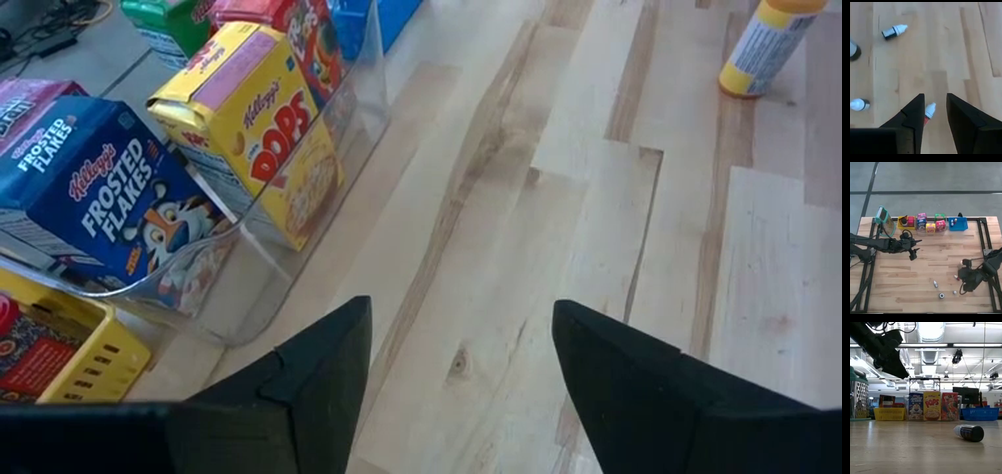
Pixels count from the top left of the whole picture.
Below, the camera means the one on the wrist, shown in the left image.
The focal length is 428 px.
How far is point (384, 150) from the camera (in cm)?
34.5
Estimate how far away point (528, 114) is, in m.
0.347
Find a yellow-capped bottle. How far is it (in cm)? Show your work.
Location: (771, 48)
Edges: (745, 26), (789, 55)
Size in the image = √((789 - 745)² + (55 - 26)²) = 53 px
Actual size ≈ 3.6 cm
Distance = focal length × actual size / size in the image = 428 × 3.6 / 53 = 29.1 cm
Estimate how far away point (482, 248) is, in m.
0.288
